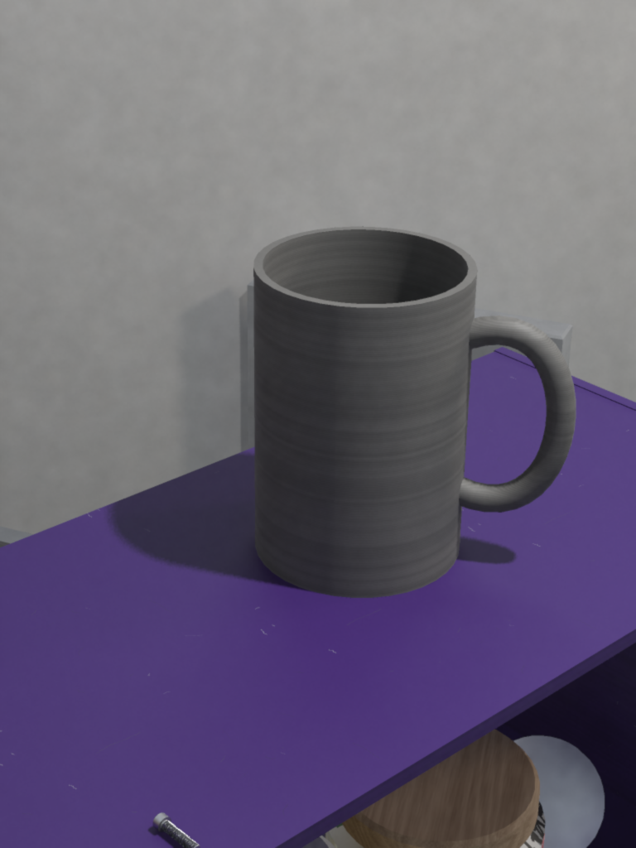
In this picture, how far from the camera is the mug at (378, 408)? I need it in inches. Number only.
19.6

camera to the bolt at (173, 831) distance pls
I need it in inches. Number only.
16.6

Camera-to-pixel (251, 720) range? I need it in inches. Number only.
18.5

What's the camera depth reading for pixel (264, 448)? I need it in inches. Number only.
20.7

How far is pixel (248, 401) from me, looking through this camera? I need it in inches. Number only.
105.4

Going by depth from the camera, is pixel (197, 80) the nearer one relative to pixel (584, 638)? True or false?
False

